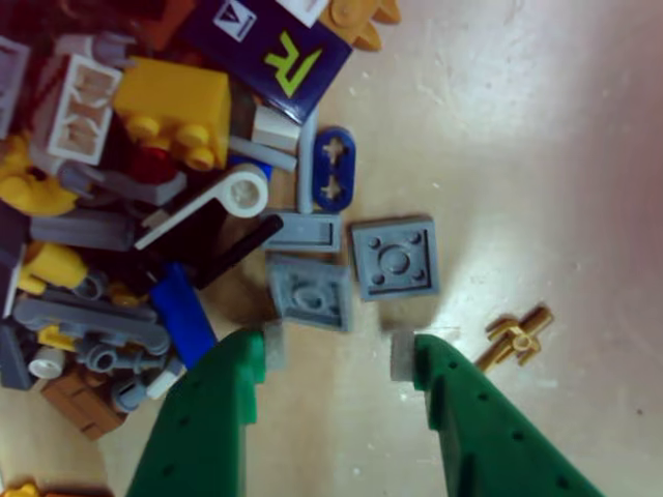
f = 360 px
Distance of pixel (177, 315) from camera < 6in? Yes
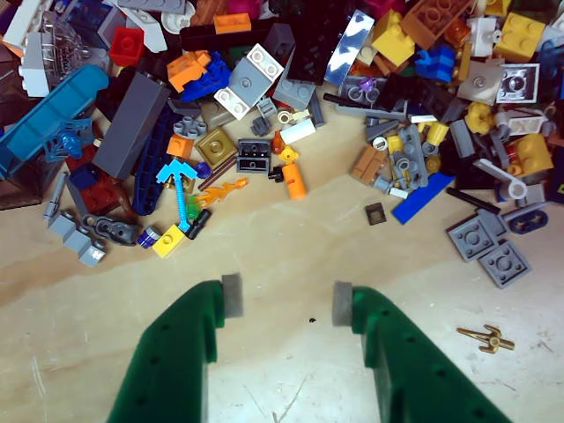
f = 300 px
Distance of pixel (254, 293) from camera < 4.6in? No
